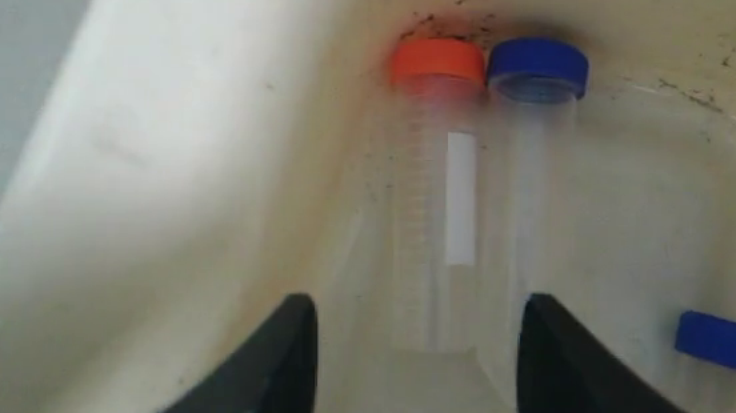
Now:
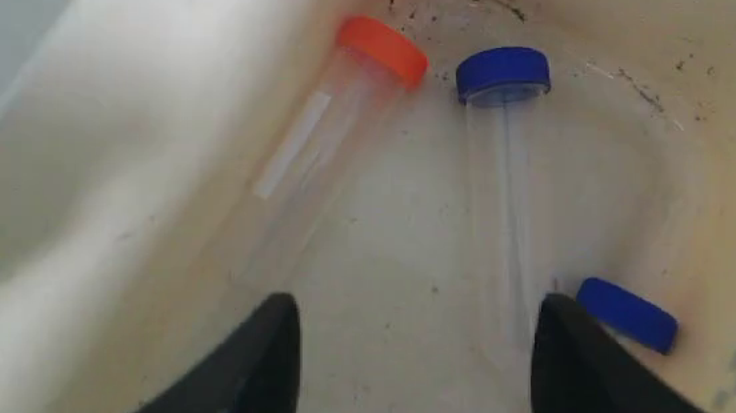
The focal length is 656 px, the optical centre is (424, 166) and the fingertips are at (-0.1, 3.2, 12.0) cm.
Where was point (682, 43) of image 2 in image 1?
[720, 39]
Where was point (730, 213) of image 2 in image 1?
out of view
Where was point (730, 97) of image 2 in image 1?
out of view
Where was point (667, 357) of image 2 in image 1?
out of view
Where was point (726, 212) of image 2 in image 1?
out of view
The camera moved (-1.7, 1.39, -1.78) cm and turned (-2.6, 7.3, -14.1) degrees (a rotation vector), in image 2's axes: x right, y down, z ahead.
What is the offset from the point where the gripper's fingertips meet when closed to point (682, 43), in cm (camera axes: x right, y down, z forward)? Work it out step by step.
In image 1: (720, 39)
Lens distortion: small
Corrected for the turn = (720, 39) rotated by (2.6, -7.3, 14.1) degrees = (651, 78)
Shift in y = 78 − 43 = 35 px
Pixels from centre = 78 − 166 = -88 px
Depth = (focal length × move down − pixels from centre × move ahead) ÷ shift = (656 × 1.39 − (-88) × (-1.78)) ÷ 35 = (911.84 − 156.64) ÷ 35 = 755.2 ÷ 35 = 21.6 cm
Right of the camera = (x − centre x) × depth ÷ focal length = (682 − 424) × 21.6 ÷ 656 = 8.5 cm
Down from the camera = (y − centre y) × depth ÷ focal length = (43 − 166) × 21.6 ÷ 656 = -4.1 cm
From the fingertips = (right, down, depth) − fingertips = (8.5, -4.1, 21.6) − (-0.1, 3.2, 12.0) = (8.6, -7.3, 9.6) cm
Between the fingers? no
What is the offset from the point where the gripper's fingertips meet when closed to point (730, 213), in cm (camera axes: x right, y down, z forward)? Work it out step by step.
In image 1: out of view, so can't triangulate
Depth ≈ 23.4 cm
Right of the camera = (x − centre x) × depth ÷ focal length = (730 − 424) × 23.4 ÷ 656 = 10.9 cm
Down from the camera = (y − centre y) × depth ÷ focal length = (213 − 166) × 23.4 ÷ 656 = 1.7 cm
From the fingertips = (right, down, depth) − fingertips = (10.9, 1.7, 23.4) − (-0.1, 3.2, 12.0) = (11.0, -1.5, 11.4) cm
Between the fingers? no
